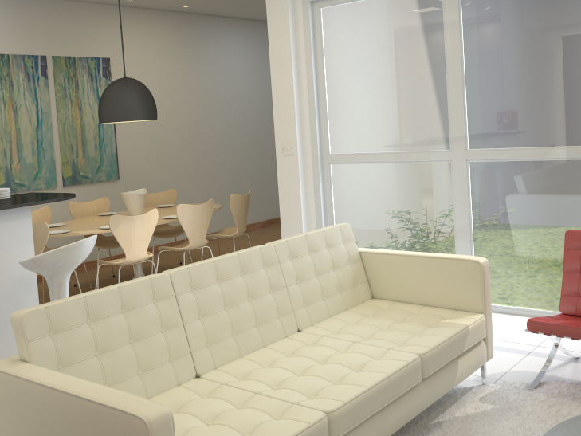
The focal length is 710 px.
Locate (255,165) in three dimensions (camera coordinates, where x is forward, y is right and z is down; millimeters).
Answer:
(10754, -537, -805)

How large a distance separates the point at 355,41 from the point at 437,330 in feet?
10.1

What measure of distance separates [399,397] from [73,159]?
19.2ft

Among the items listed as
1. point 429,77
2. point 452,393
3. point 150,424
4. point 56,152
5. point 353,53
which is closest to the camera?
point 150,424

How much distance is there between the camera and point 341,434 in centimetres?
290

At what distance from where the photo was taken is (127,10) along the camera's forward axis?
8656 millimetres

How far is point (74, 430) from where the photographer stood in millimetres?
2351

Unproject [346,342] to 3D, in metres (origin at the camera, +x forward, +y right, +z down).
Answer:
(3.68, 0.28, 0.63)

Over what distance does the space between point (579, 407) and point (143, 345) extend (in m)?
2.30

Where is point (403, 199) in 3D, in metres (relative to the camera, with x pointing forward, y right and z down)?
(5.99, 0.95, -0.16)

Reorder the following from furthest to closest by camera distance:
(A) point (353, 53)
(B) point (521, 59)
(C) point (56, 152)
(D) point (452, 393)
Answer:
1. (C) point (56, 152)
2. (A) point (353, 53)
3. (B) point (521, 59)
4. (D) point (452, 393)

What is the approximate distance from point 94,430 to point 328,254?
221cm

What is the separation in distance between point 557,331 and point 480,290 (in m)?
0.44

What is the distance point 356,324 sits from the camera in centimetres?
404

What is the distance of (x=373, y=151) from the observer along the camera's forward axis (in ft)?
20.0

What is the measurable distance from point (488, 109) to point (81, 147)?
483 cm

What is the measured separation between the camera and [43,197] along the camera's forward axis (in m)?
4.47

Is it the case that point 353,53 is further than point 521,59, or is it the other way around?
point 353,53

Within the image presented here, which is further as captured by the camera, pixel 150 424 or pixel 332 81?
pixel 332 81

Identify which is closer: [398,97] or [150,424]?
[150,424]

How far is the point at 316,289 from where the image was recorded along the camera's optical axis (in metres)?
4.09

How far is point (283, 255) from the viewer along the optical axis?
3.95m

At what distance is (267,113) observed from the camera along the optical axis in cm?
1094
